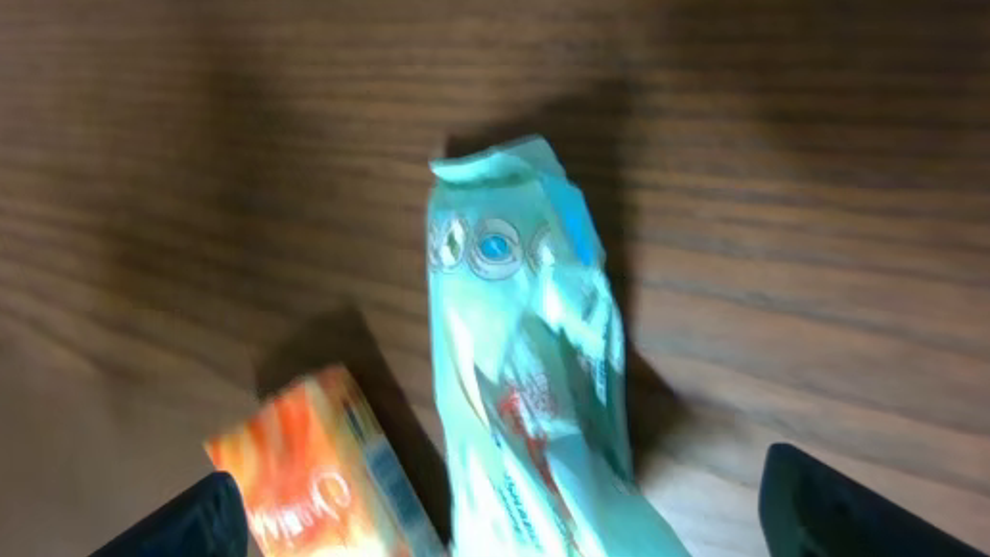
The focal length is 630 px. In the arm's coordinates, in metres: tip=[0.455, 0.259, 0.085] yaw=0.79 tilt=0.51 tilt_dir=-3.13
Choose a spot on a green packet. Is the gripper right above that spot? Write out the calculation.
Green packet: at (563, 538)
Where the gripper would land: (574, 413)
Error right in the picture ≈ 0.001 m
Error up in the picture ≈ -0.028 m
Picture right, in the arm's axes = (cos(yaw), sin(yaw)) = (cos(0.79), sin(0.79)) = (0.704, 0.710)
Picture up, in the arm's axes = (-sin(yaw), cos(yaw)) = (-0.710, 0.704)
Move = error right * picture right + error up * picture up = 0.001 * (0.704, 0.710) + (-0.028) * (-0.710, 0.704) = (0.021, -0.019) m
Goal = tip + move = (0.455, 0.259) + (0.021, -0.019) = (0.476, 0.240) m
Distance to move = sqrt(0.021^2 + (-0.019)^2) = 0.028 m
Lined up (within 0.02 m)? 0.028 >= 0.02, so no
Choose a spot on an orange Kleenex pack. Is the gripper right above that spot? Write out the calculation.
Orange Kleenex pack: at (342, 531)
Where the gripper would land: (574, 413)
Error right in the picture ≈ -0.068 m
Error up in the picture ≈ -0.044 m
Picture right, in the arm's axes = (cos(yaw), sin(yaw)) = (cos(0.79), sin(0.79)) = (0.704, 0.710)
Picture up, in the arm's axes = (-sin(yaw), cos(yaw)) = (-0.710, 0.704)
Move = error right * picture right + error up * picture up = -0.068 * (0.704, 0.710) + (-0.044) * (-0.710, 0.704) = (-0.017, -0.079) m
Goal = tip + move = (0.455, 0.259) + (-0.017, -0.079) = (0.438, 0.180) m
Distance to move = sqrt((-0.017)^2 + (-0.079)^2) = 0.081 m
Lined up (within 0.02 m)? 0.081 >= 0.02, so no
